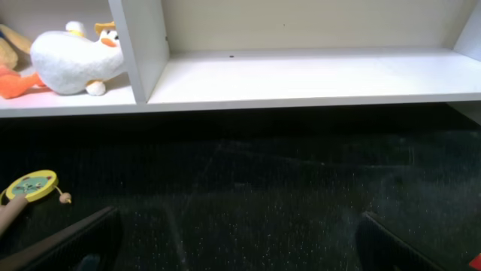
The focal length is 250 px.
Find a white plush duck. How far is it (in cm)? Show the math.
Position in the image: (76, 63)
Endpoints: (77, 22), (77, 92)
Span in pixels = 92 - 22 = 70 px
True span: about 8.6 cm
Depth = focal length * true span / span in pixels = 250 * 8.6 / 70 = 30.7 cm
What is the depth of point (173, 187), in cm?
31.0
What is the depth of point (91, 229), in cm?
7.8
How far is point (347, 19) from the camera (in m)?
0.427
